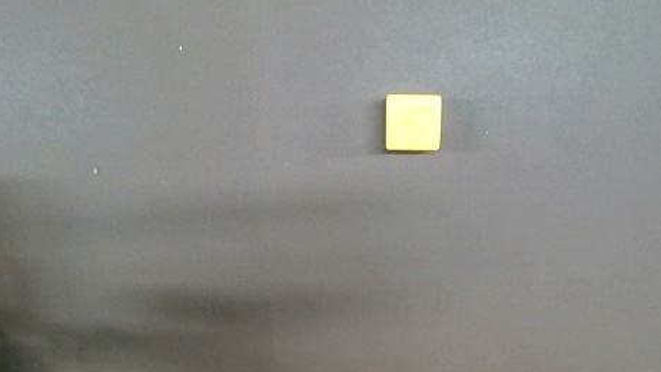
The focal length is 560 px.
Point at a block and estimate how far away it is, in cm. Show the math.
Pixel: (412, 120)
Opposite edges: (413, 95), (413, 152)
Size in the image = 152 − 95 = 57 px
True size ≈ 5.2 cm
Depth = focal length × true size / size in the image = 560 × 5.2 / 57 = 51.1 cm
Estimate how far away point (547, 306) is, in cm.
60.2
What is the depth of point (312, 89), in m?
0.549
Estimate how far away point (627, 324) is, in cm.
60.5
